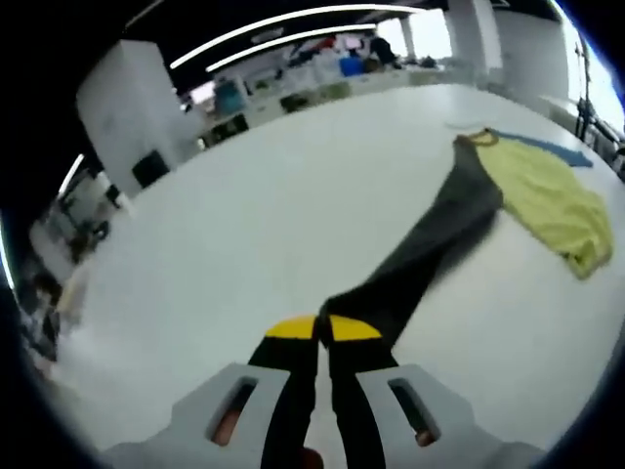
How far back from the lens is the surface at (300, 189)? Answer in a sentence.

The surface at (300, 189) lies at roughly 33.8 centimetres from the camera.

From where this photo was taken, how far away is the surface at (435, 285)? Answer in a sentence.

The surface at (435, 285) sits 16.8 centimetres from the camera.

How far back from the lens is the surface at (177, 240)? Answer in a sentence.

The depth at the surface at (177, 240) is 33.5 centimetres.

